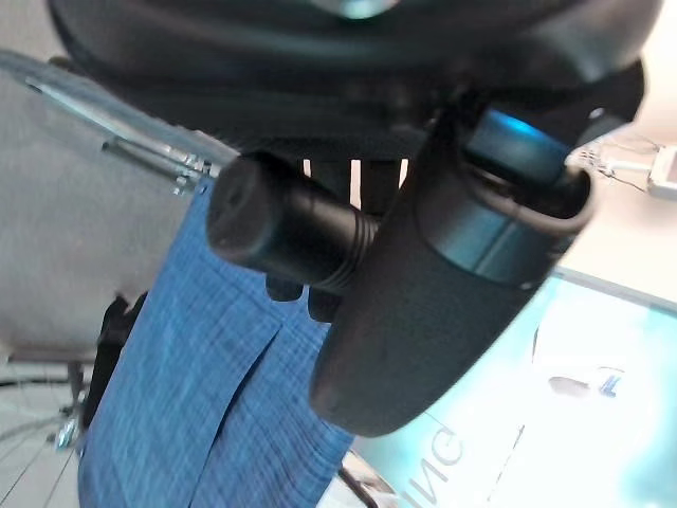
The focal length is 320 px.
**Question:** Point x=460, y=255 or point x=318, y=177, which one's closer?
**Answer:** That would be point x=460, y=255.

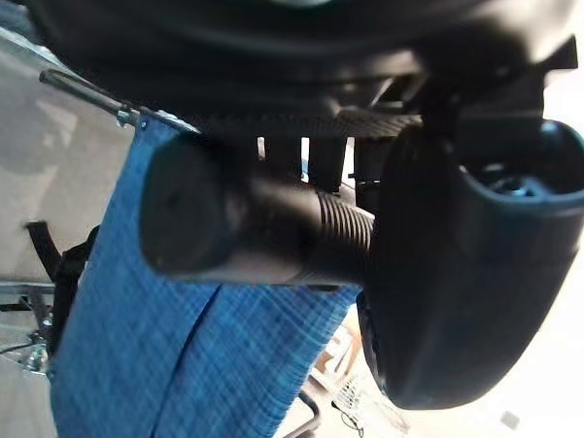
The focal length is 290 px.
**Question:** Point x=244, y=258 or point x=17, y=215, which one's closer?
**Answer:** That would be point x=244, y=258.

